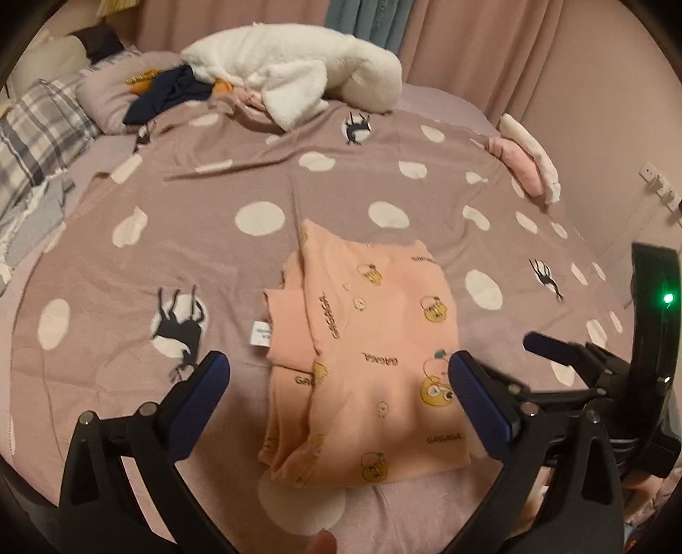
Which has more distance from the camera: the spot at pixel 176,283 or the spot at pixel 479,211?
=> the spot at pixel 479,211
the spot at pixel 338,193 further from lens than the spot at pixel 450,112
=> no
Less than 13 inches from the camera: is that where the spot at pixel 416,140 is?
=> no
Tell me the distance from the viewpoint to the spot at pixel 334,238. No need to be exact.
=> 10 inches
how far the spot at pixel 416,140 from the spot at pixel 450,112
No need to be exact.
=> 20 inches
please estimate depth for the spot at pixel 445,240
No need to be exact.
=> 15 inches
